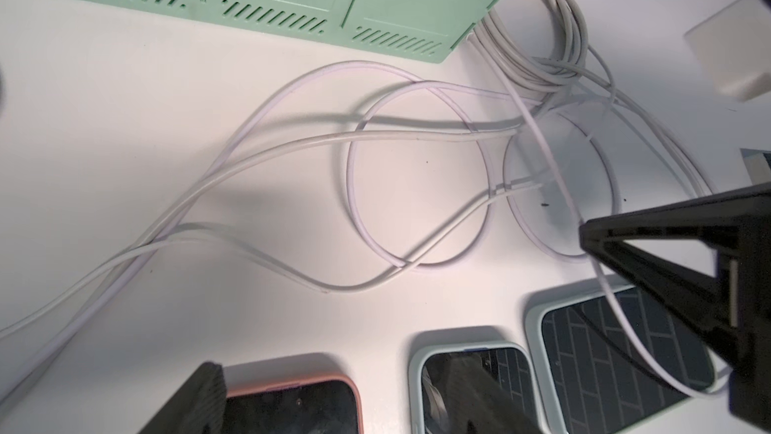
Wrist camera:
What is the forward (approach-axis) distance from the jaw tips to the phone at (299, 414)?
The axial distance from the jaws to the phone at (299, 414) is 2.6 centimeters.
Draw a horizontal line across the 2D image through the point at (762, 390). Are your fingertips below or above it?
In the 2D image, the fingertips are above the point at (762, 390).
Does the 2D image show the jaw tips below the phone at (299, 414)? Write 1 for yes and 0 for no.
0.
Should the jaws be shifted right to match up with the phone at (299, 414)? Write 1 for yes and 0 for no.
0
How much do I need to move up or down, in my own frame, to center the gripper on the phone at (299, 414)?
Seen from the wrist camera, the phone at (299, 414) sits off the gripper axis vertically, at 6.9 centimeters down.
